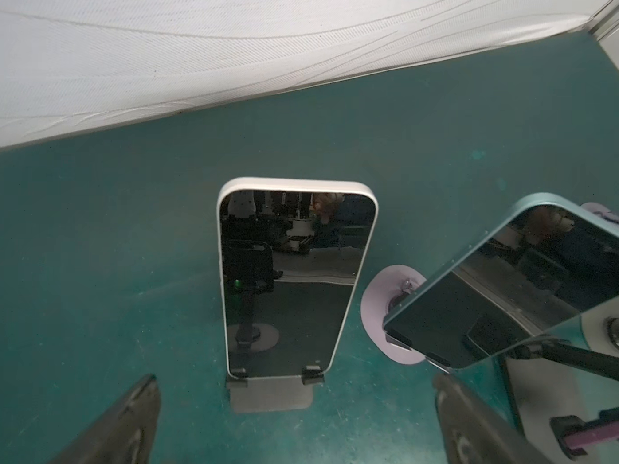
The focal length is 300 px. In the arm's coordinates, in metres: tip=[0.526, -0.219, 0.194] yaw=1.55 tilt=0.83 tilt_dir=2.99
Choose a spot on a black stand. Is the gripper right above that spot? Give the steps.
Black stand: pixel (272, 396)
Where the gripper would land: (270, 366)
Error right in the image ≈ 0.006 m
Error up in the image ≈ -0.026 m
Image right, in the arm's axes = (cos(yaw), sin(yaw)) = (cos(1.55), sin(1.55)) = (0.021, 1.000)
Image up, in the arm's axes = (-sin(yaw), cos(yaw)) = (-1.000, 0.021)
Move = error right * image right + error up * image up = 0.006 * (0.021, 1.000) + (-0.026) * (-1.000, 0.021) = (0.026, 0.005) m
New position = tip + move = (0.526, -0.219) + (0.026, 0.005) = (0.552, -0.214) m
Length of the move = sqrt(0.026^2 + 0.005^2) = 0.026 m
Lined up (within 0.02 m)? 0.026 >= 0.02, so no
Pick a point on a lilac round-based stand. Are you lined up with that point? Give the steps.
Lilac round-based stand: pixel (376, 300)
Where the gripper would land: (270, 366)
Error right in the image ≈ 0.108 m
Error up in the image ≈ 0.050 m
Image right, in the arm's axes = (cos(yaw), sin(yaw)) = (cos(1.55), sin(1.55)) = (0.021, 1.000)
Image up, in the arm's axes = (-sin(yaw), cos(yaw)) = (-1.000, 0.021)
Move = error right * image right + error up * image up = 0.108 * (0.021, 1.000) + 0.050 * (-1.000, 0.021) = (-0.048, 0.109) m
New position = tip + move = (0.526, -0.219) + (-0.048, 0.109) = (0.478, -0.110) m
Length of the move = sqrt((-0.048)^2 + 0.109^2) = 0.119 m
Lined up (within 0.02 m)? 0.119 >= 0.02, so no
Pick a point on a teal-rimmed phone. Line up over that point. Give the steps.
Teal-rimmed phone: pixel (522, 281)
Where the gripper would land: (270, 366)
Error right in the image ≈ 0.133 m
Error up in the image ≈ 0.043 m
Image right, in the arm's axes = (cos(yaw), sin(yaw)) = (cos(1.55), sin(1.55)) = (0.021, 1.000)
Image up, in the arm's axes = (-sin(yaw), cos(yaw)) = (-1.000, 0.021)
Move = error right * image right + error up * image up = 0.133 * (0.021, 1.000) + 0.043 * (-1.000, 0.021) = (-0.040, 0.134) m
New position = tip + move = (0.526, -0.219) + (-0.040, 0.134) = (0.486, -0.085) m
Length of the move = sqrt((-0.040)^2 + 0.134^2) = 0.140 m
Lined up already (within 0.02 m)? 0.140 >= 0.02, so no
